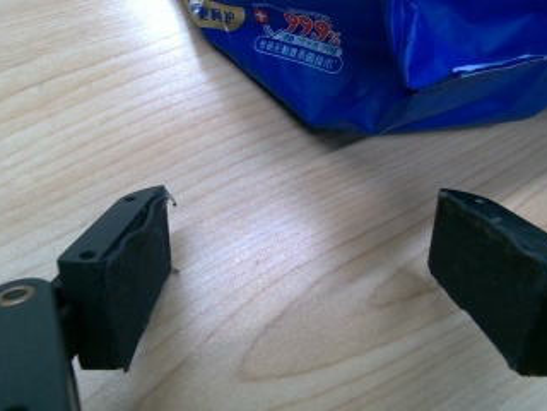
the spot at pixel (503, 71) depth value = 3.4 in
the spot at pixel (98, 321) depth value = 2.5 in
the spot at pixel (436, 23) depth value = 3.3 in
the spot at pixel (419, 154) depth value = 5.0 in
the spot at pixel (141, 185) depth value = 4.5 in
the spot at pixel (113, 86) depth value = 5.2 in
